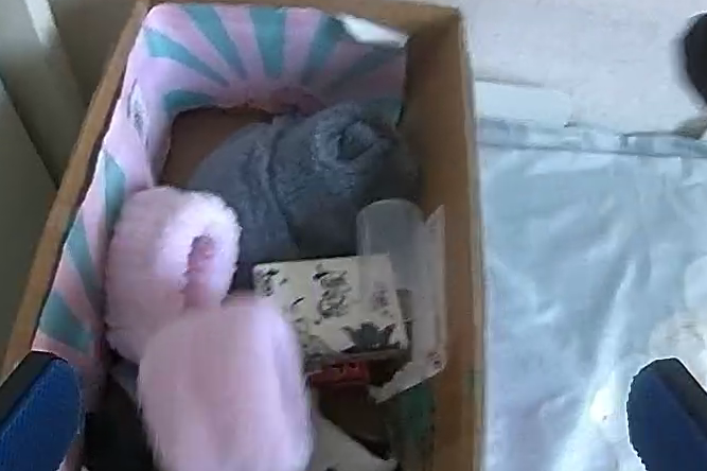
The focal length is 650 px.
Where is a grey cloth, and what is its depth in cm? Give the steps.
Pixel: (294, 179)
Edges: (290, 117), (321, 257)
Span in the image = sqrt((321 - 290)**2 + (257 - 117)**2) = 143 px
Physical span ~ 7.1 cm
Depth = focal length * physical span / span in the image = 650 * 7.1 / 143 = 32.3 cm
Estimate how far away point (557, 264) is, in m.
0.371
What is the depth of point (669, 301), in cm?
36.4
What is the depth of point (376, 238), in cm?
29.1
